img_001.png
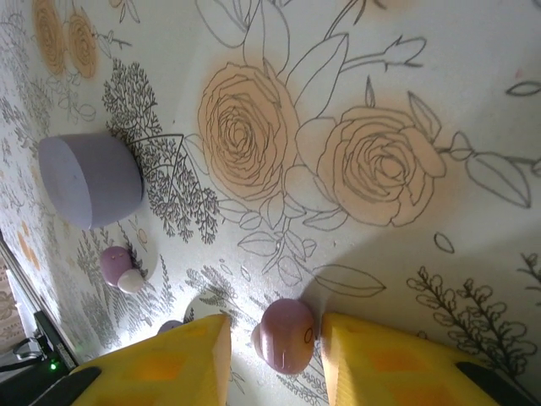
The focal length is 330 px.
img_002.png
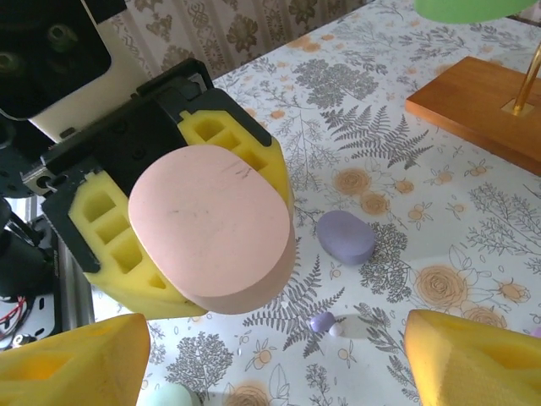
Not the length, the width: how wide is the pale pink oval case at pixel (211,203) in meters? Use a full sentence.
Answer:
The physical width of the pale pink oval case at pixel (211,203) comes out to 0.039 meters.
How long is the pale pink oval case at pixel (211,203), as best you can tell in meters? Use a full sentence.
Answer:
From one end to the other, the pale pink oval case at pixel (211,203) is roughly 0.059 meters.
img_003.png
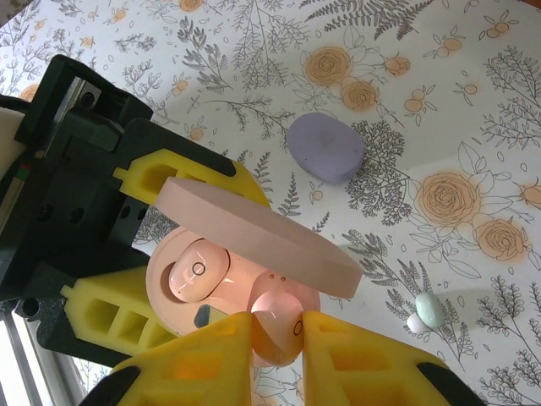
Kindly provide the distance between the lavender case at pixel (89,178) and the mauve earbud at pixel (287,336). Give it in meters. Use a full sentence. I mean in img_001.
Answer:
A string stretched from the lavender case at pixel (89,178) to the mauve earbud at pixel (287,336) would measure 0.093 meters.
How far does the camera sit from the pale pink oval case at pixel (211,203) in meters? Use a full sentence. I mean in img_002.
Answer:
Relative to the camera, the pale pink oval case at pixel (211,203) sits at a depth of 0.097 meters.
